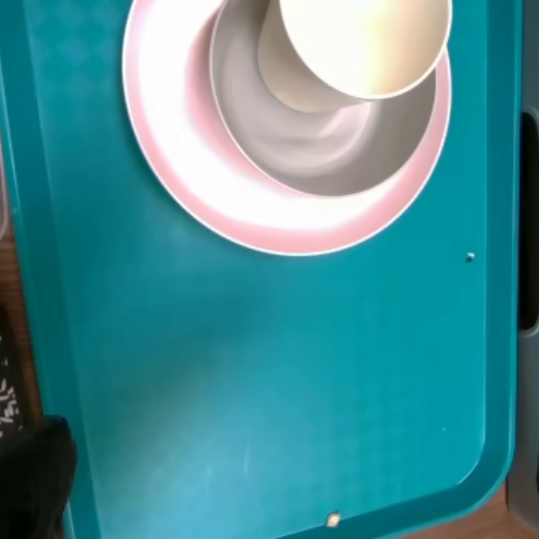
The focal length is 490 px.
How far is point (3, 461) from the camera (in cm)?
7.4
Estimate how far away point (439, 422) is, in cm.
35.0
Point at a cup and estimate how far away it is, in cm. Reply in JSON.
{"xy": [348, 51], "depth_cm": 19.5}
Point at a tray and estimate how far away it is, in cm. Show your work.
Pixel: (282, 390)
Edge pixels: (21, 268), (515, 268)
Apparent size = 515 - 21 = 494 px
Actual size ≈ 30.1 cm
Distance from the camera = focal length * actual size / apparent size = 490 * 30.1 / 494 = 29.9 cm
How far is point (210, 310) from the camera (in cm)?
28.6
